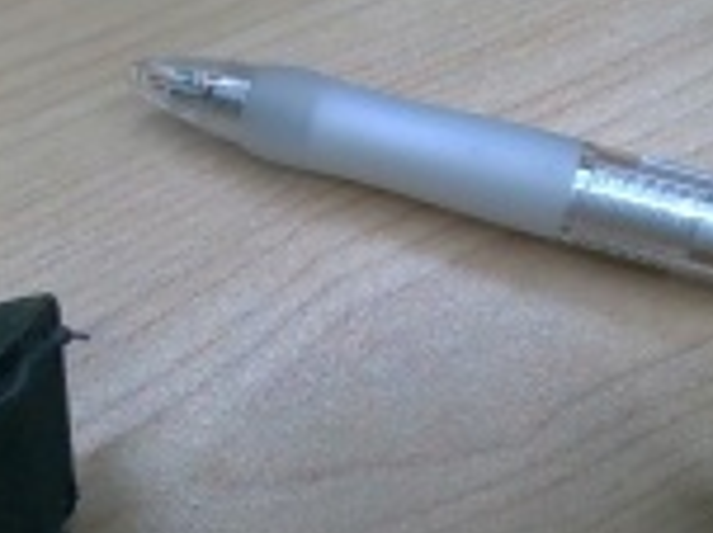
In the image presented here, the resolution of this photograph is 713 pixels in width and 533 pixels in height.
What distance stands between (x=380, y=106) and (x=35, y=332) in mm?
53

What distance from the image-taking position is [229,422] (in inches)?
4.30

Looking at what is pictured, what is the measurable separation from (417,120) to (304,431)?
0.04 meters

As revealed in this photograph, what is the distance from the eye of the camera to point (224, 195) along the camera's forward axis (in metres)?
0.12

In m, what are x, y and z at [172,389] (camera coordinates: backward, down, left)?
(-0.111, 0.013, 0.020)

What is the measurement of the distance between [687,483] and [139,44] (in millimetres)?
88

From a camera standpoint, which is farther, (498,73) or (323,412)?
(498,73)

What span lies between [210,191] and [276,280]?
0.050 feet

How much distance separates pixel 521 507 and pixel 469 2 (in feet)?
0.24

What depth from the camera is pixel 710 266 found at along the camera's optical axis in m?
0.12

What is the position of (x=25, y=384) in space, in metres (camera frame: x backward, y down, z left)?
(-0.079, 0.009, 0.026)

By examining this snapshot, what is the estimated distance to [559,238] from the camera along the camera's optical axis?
120 millimetres

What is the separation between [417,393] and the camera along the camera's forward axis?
0.368 feet

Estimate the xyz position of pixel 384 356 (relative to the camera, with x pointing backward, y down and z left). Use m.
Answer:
(-0.114, 0.010, -0.003)

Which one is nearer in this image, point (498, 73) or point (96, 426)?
point (96, 426)

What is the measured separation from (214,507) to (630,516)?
43 millimetres

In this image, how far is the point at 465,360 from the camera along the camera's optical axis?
11.5 centimetres

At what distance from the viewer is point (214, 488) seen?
0.345 ft

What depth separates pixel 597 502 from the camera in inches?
4.20

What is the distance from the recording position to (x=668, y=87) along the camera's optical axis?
13.8 centimetres

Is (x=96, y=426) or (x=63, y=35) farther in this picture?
(x=63, y=35)
